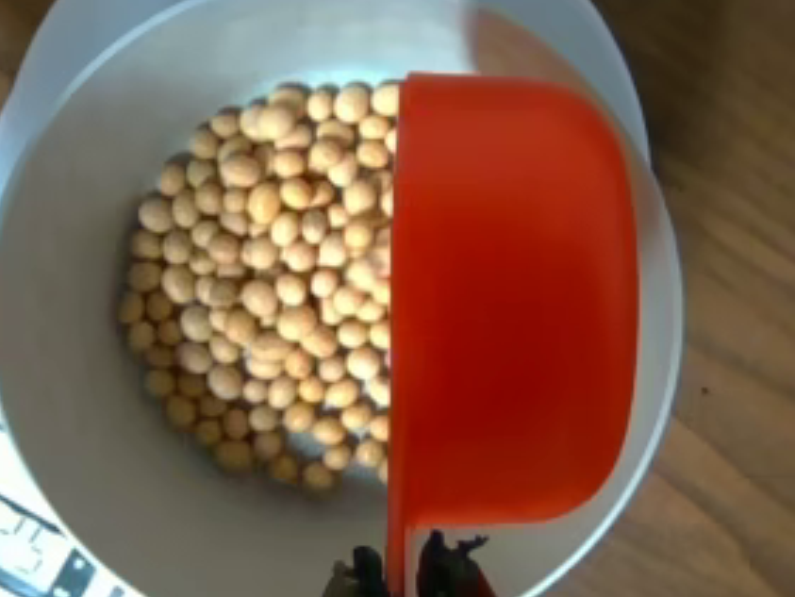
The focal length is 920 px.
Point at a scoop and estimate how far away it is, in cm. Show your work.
Position in the image: (516, 247)
Edges: (510, 521), (519, 80)
Size in the image = √((519 − 510)² + (521 − 80)²) = 441 px
Physical size ≈ 5.4 cm
Depth = focal length × physical size ÷ size in the image = 920 × 5.4 ÷ 441 = 11.3 cm
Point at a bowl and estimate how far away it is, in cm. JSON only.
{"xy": [222, 544], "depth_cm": 18.3}
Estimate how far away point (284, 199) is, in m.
0.19
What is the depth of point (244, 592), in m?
0.17
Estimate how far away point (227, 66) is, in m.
0.18
